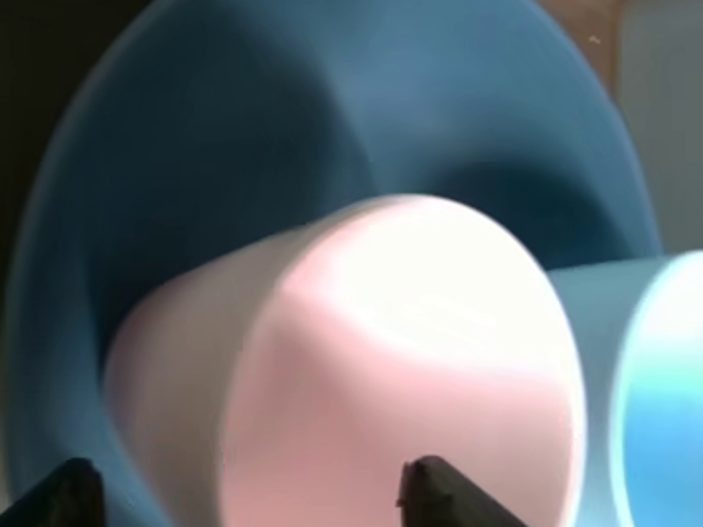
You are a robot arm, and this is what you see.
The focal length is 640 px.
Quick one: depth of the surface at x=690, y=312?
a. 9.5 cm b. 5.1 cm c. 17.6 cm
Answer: c
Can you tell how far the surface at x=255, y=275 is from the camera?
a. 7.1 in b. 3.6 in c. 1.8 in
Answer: b
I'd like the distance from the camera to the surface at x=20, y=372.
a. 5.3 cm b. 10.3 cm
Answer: b
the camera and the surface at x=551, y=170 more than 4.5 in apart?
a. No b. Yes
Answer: b
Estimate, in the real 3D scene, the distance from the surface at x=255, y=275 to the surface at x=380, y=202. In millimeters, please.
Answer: 21 mm
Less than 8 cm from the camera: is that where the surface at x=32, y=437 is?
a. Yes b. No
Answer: b
